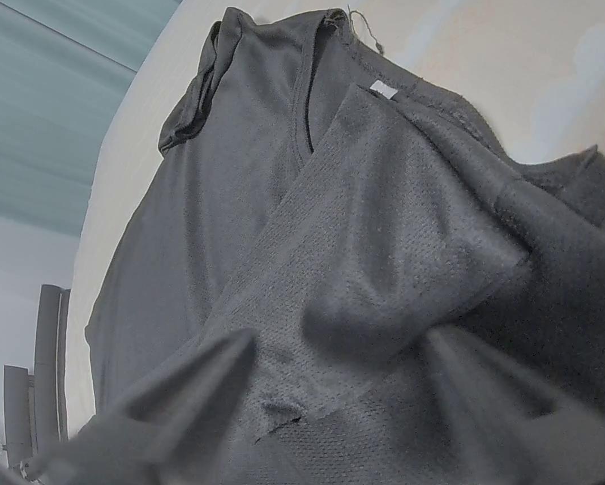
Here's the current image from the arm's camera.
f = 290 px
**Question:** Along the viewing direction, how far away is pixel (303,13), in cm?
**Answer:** Looks like 17.2cm.

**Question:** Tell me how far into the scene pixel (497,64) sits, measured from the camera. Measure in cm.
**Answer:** Roughly 8.4cm from the viewpoint.

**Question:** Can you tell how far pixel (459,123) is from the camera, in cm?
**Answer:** Estimated at 8.9cm.

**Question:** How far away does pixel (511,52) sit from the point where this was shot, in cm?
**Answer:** The camera is 8.0cm from pixel (511,52).

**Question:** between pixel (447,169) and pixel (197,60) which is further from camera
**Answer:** It would be pixel (197,60).

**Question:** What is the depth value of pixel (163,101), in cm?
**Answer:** The camera is 43.4cm from pixel (163,101).

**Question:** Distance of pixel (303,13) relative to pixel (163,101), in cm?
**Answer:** I get 36.0cm.

